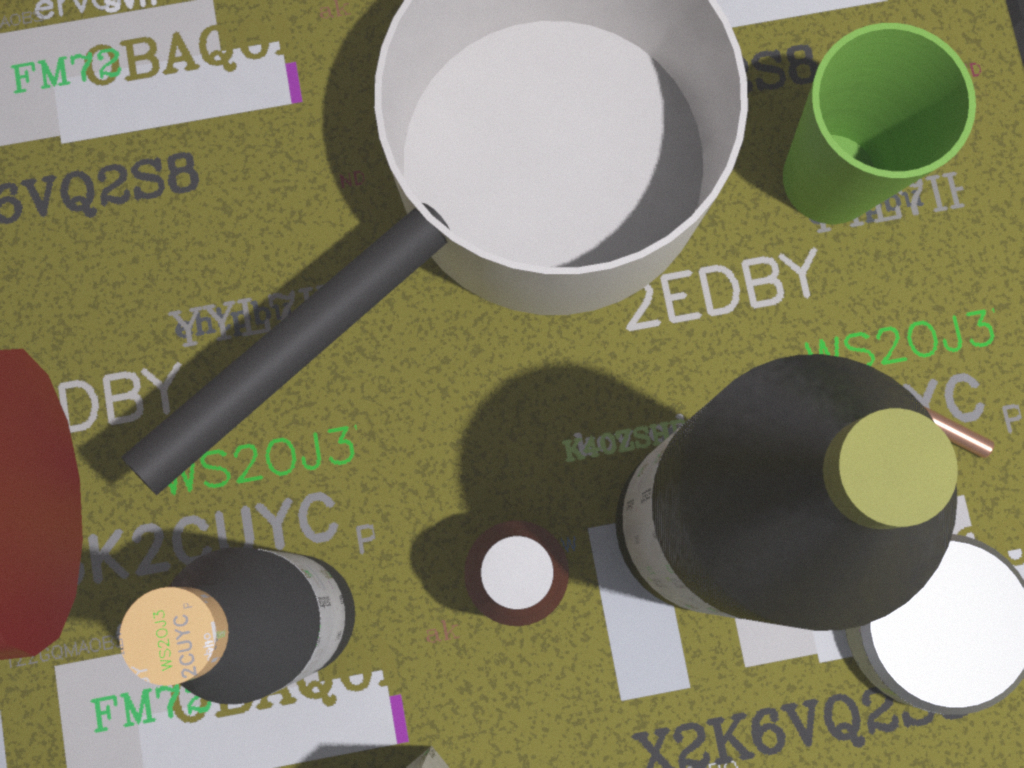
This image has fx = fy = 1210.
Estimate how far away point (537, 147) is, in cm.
64.0
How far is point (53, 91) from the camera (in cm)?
64.8
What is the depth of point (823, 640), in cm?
60.3
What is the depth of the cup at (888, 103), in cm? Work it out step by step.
Real size ≈ 10.4 cm
Endpoints: (784, 168), (960, 59)
Apparent size = √((960 - 784)² + (168 - 59)²) = 207 px
Distance from the camera = focal length · real size / apparent size = 1210 · 10.4 / 207 = 60.8 cm
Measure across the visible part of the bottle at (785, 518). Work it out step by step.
Real size ≈ 8.6 cm
Endpoints: (769, 622), (811, 354)
Apparent size = √((811 - 769)² + (622 - 354)²) = 271 px
